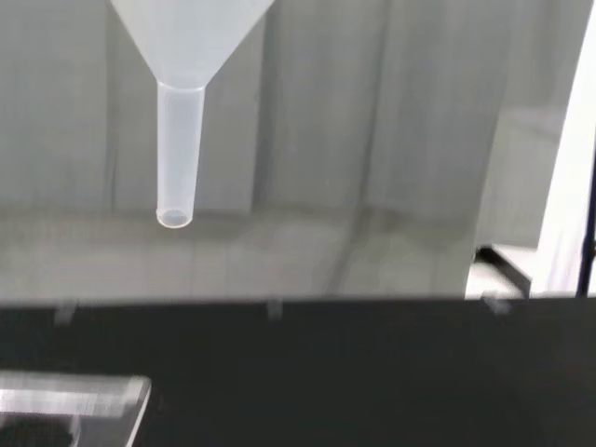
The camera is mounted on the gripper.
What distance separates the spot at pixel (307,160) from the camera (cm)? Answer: 103.9
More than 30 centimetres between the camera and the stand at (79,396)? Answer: Yep
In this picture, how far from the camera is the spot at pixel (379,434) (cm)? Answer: 48.9
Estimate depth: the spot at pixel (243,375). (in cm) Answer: 54.7
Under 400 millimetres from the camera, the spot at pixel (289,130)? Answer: Nope
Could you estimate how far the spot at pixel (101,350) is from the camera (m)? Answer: 0.566
